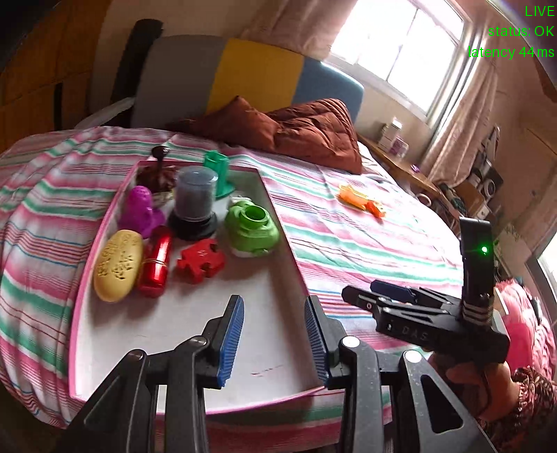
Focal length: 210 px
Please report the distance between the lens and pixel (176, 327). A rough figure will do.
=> It's about 15 cm away.
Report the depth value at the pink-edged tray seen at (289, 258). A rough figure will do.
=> Depth: 21 cm.
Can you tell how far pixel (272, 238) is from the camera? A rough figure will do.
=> It's about 21 cm away.
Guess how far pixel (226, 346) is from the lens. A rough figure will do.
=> About 8 cm from the camera.
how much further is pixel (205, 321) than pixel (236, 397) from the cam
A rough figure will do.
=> About 4 cm.
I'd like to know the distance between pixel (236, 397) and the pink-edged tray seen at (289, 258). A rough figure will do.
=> It comes to 14 cm.
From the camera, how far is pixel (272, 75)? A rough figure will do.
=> I'd say 75 cm.
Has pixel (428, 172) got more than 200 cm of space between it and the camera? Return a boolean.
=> False
